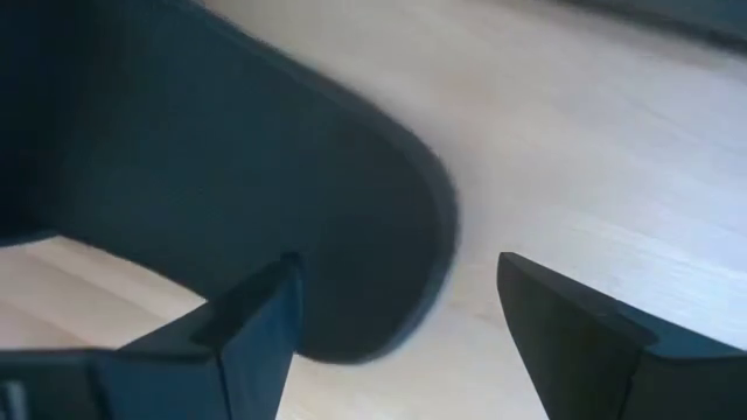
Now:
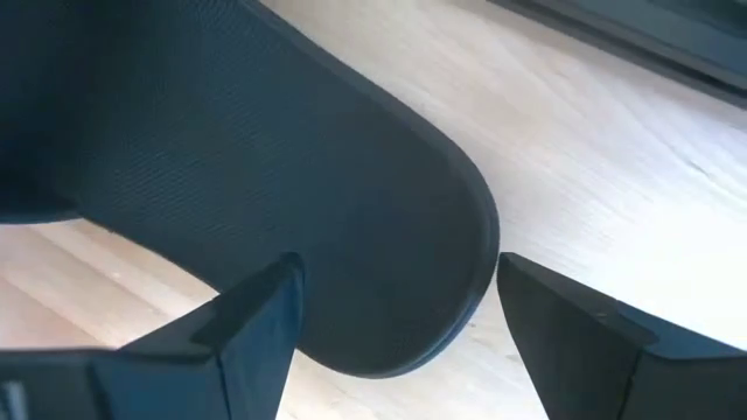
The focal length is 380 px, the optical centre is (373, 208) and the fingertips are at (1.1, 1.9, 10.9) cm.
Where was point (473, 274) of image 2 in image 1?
[436, 253]
